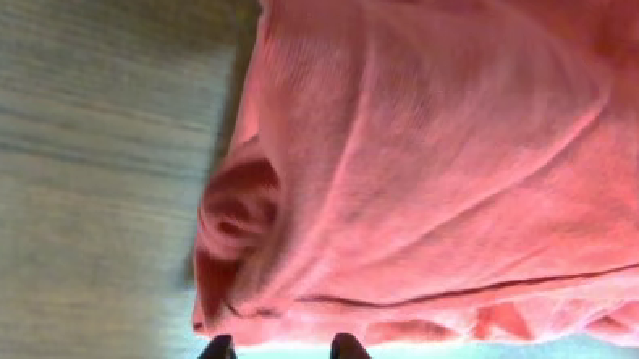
**Which one's nearer, point (x=317, y=280) or point (x=191, y=351)?**
point (x=317, y=280)

**Distance from point (x=126, y=317) to point (x=144, y=149)?**
3.2 inches

**Which one is closer to the lens, point (x=457, y=136) or point (x=316, y=316), in this image?**
point (x=457, y=136)

**If I'm looking through this camera, how far away is point (x=345, y=206)?**
5.2 inches

